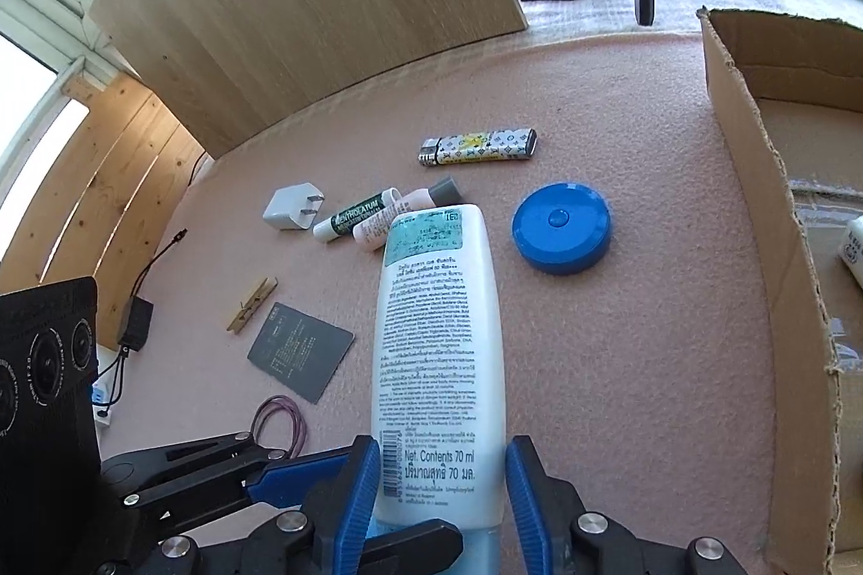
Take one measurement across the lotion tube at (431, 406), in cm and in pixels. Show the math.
Physical size ~ 4.3 cm
Edges: (372, 406), (504, 406)
Apparent size = 504 - 372 = 132 px
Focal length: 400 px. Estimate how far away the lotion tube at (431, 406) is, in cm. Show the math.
Distance = focal length * physical size / apparent size = 400 * 4.3 / 132 = 13.0 cm
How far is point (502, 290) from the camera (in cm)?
19.8
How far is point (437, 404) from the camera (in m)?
0.121
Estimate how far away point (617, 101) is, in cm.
20.2
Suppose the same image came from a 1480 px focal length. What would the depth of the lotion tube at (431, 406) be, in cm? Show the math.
Distance = focal length * physical size / apparent size = 1480 * 4.3 / 132 = 48.2 cm
